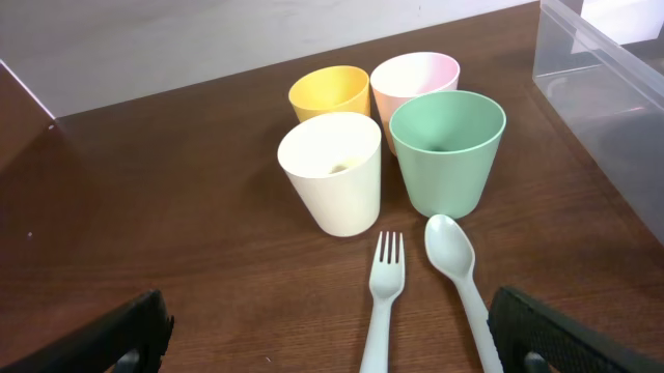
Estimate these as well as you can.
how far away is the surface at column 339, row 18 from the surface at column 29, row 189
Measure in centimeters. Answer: Estimated: 53.1 centimeters.
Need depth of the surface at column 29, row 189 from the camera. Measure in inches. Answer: Approximately 18.7 inches.
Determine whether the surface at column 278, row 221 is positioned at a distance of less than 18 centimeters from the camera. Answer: no
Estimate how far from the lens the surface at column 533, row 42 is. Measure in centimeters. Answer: Approximately 44.7 centimeters.
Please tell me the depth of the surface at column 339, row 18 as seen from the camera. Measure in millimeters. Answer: Close to 550 millimeters.
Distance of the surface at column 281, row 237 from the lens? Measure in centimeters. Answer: It's 30.6 centimeters away.
